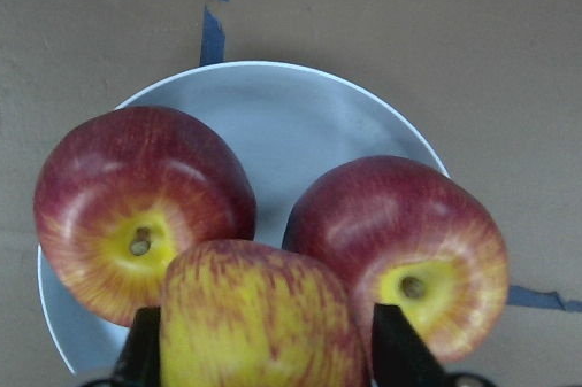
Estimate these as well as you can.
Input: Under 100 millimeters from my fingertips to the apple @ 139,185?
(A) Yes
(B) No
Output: (A)
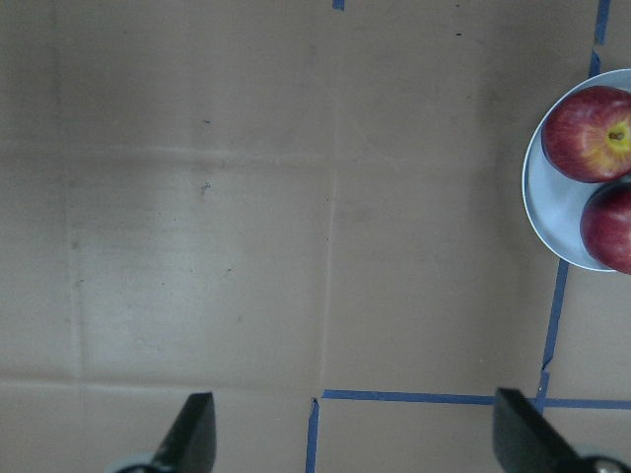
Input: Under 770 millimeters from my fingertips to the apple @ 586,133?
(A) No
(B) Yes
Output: (B)
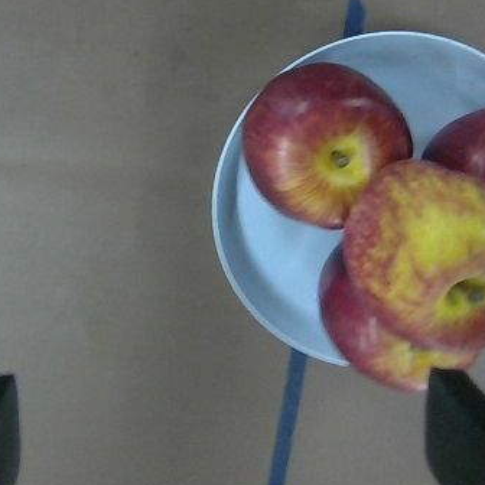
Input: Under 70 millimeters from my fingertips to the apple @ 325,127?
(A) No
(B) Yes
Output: (A)
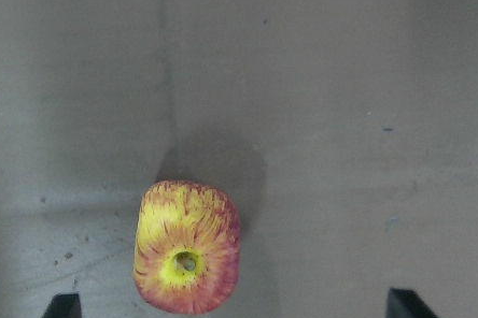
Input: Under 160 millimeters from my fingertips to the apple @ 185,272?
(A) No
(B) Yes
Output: (B)
